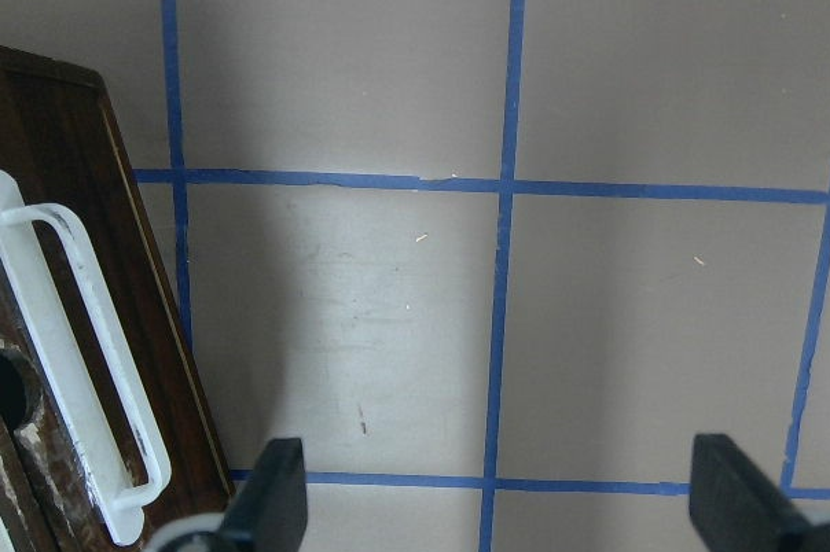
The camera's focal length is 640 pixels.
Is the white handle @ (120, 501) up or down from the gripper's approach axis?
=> down
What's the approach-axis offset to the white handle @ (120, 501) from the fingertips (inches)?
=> 6.0
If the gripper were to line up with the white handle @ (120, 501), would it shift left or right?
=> left
